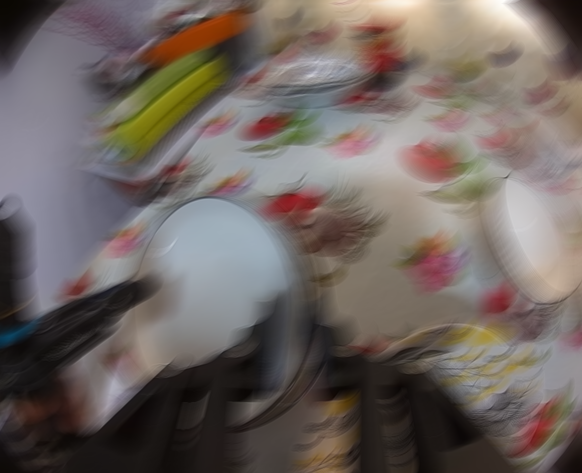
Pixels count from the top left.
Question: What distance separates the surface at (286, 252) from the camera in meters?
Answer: 0.132 m

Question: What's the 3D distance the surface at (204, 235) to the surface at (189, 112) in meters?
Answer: 0.399 m

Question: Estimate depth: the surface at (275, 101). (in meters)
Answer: 0.353 m

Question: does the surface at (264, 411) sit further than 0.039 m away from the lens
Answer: yes

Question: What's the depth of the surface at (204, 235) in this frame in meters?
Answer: 0.165 m

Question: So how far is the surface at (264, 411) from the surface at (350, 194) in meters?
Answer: 0.204 m

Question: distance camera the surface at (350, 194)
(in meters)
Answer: 0.221 m

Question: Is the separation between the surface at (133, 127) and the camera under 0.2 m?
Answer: no

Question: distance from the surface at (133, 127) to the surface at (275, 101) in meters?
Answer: 0.279 m

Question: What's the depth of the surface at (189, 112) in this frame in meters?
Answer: 0.392 m

